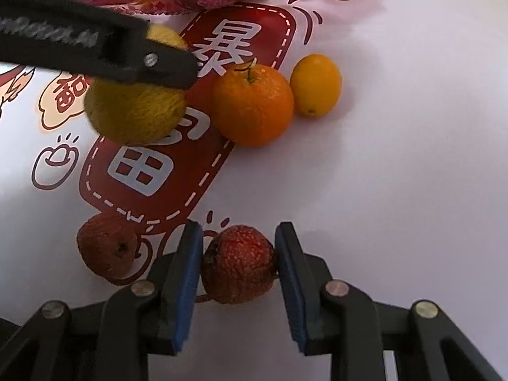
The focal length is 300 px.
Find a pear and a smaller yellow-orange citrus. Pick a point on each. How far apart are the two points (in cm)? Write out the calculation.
Pear: at (138, 108), depth: about 13.8 cm
Smaller yellow-orange citrus: at (315, 84), depth: about 15.6 cm
Gap in the image plane: about 9.0 cm
Depth gap = 15.6 - 13.8 = 1.8 cm
Distance = sqrt(gap in the image plane^2 + depth gap^2) = sqrt(9.0^2 + 1.8^2) = 9.2 cm
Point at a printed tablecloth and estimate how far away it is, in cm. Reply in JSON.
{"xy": [436, 158], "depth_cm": 14.8}
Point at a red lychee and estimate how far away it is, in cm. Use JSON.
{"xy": [238, 272], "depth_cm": 10.1}
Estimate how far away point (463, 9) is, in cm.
21.5
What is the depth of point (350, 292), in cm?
7.2
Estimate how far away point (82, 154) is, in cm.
19.3
